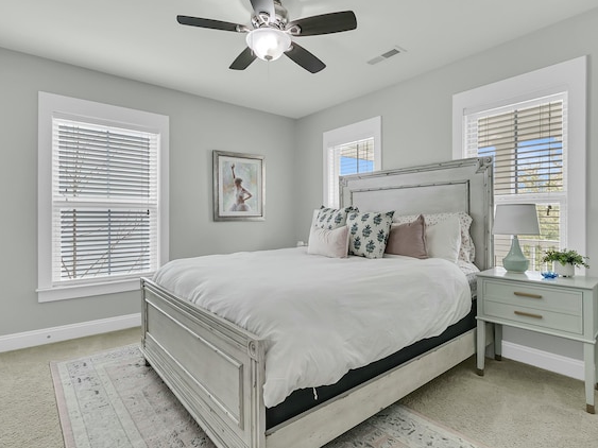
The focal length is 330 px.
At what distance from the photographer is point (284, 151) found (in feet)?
16.5

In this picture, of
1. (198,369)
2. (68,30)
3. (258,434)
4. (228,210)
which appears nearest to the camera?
(258,434)

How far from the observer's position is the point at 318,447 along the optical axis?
1485mm

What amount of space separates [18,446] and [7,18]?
2.92 m

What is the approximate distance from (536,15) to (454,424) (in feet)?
9.53

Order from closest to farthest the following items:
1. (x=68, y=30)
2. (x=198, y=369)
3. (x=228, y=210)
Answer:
1. (x=198, y=369)
2. (x=68, y=30)
3. (x=228, y=210)

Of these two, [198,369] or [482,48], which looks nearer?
[198,369]

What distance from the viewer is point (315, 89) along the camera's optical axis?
394cm

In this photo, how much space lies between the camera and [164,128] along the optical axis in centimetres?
383

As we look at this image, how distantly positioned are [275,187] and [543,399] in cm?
374

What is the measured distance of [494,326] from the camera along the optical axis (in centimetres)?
279

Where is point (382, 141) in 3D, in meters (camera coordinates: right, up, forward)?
(0.97, 0.96, 3.89)

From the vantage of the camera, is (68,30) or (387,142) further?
(387,142)

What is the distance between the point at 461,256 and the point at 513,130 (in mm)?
1167

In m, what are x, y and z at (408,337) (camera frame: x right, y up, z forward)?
(0.62, -0.65, 1.91)

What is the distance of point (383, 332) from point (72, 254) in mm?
3136

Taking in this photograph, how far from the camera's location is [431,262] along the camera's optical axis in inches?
98.6

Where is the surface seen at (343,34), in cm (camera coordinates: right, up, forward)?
(36, 156, 274)

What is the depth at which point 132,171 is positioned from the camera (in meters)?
3.65

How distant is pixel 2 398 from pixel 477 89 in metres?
4.39

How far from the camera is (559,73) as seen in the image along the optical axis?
2.58m

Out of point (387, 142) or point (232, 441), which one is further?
point (387, 142)

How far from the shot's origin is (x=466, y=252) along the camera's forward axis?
291 cm
